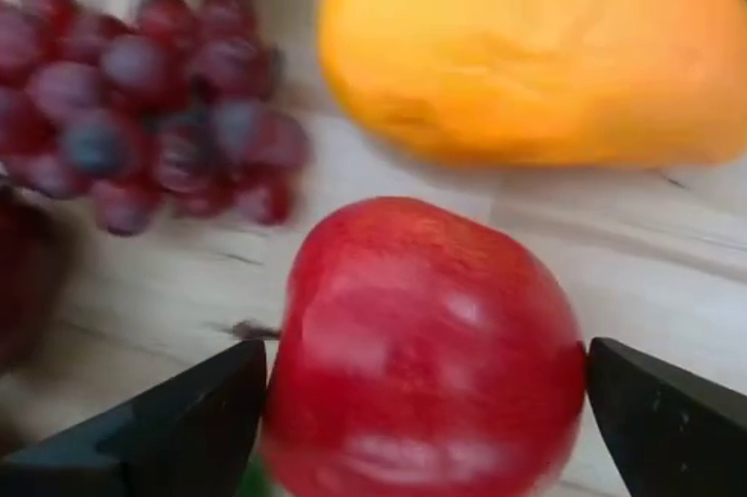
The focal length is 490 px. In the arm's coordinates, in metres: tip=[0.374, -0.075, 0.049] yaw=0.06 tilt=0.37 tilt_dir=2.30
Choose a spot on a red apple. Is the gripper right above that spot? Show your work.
Red apple: pixel (420, 365)
Spot straight below the gripper: (424, 359)
Offset right in the picture ≈ 0.002 m
Offset up in the picture ≈ 0.002 m
Picture right, in the arm's axes = (cos(yaw), sin(yaw)) = (cos(0.06), sin(0.06)) = (0.998, 0.060)
Picture up, in the arm's axes = (-sin(yaw), cos(yaw)) = (-0.060, 0.998)
Move = offset right × picture right + offset up × picture up = 0.002 × (0.998, 0.060) + 0.002 × (-0.060, 0.998) = (0.002, 0.002) m
New position = tip + move = (0.374, -0.075) + (0.002, 0.002) = (0.376, -0.073) m
Length of the move = √(0.002² + 0.002²) = 0.003 m
Lined up (within 0.02 m)? 0.003 < 0.02, so yes
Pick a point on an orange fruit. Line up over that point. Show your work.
Orange fruit: pixel (543, 76)
Spot straight below the gripper: (424, 359)
Offset right in the picture ≈ 0.025 m
Offset up in the picture ≈ 0.063 m
Picture right, in the arm's axes = (cos(yaw), sin(yaw)) = (cos(0.06), sin(0.06)) = (0.998, 0.060)
Picture up, in the arm's axes = (-sin(yaw), cos(yaw)) = (-0.060, 0.998)
Move = offset right × picture right + offset up × picture up = 0.025 × (0.998, 0.060) + 0.063 × (-0.060, 0.998) = (0.021, 0.064) m
New position = tip + move = (0.374, -0.075) + (0.021, 0.064) = (0.395, -0.011) m
Length of the move = √(0.021² + 0.064²) = 0.067 m
Lined up to begin with (within 0.02 m)? 0.067 ≥ 0.02, so no
